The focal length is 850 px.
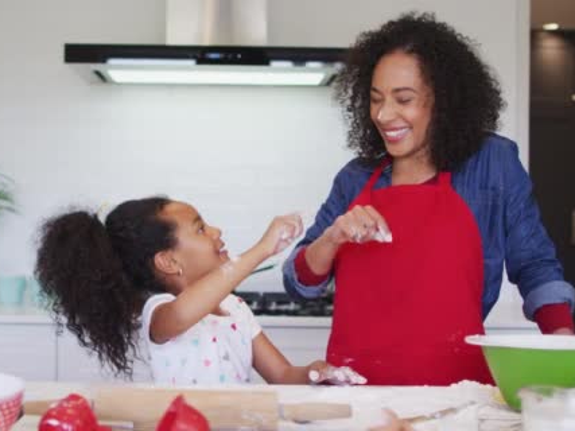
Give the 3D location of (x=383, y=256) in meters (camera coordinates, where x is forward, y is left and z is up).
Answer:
(1.63, -0.18, -0.08)

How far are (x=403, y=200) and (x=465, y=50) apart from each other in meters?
0.35

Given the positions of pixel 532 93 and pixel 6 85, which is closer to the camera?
pixel 6 85

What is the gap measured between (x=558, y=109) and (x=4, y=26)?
3383mm

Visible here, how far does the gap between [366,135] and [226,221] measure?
1.41 m

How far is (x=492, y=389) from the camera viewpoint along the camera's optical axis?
1.32 meters

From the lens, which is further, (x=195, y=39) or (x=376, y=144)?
(x=195, y=39)

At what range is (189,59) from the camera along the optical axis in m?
2.66

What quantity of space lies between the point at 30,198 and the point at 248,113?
2.84ft

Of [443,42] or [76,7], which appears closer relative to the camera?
[443,42]

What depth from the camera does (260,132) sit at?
3.15m

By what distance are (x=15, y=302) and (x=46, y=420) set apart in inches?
89.7

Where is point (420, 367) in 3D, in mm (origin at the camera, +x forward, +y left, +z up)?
(1571, -243, -276)

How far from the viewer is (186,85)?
3.13 meters

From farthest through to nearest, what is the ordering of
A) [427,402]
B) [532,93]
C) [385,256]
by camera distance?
[532,93], [385,256], [427,402]

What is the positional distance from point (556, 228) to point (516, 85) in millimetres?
2306

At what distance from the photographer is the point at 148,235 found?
1.60 meters

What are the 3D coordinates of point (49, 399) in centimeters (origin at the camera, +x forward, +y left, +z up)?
(121, 34, -26)

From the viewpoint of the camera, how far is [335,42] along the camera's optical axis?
312cm

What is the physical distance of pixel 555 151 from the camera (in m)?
5.14

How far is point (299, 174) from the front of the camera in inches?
124

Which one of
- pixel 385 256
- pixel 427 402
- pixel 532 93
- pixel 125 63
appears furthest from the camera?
pixel 532 93

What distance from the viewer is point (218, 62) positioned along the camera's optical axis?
268cm
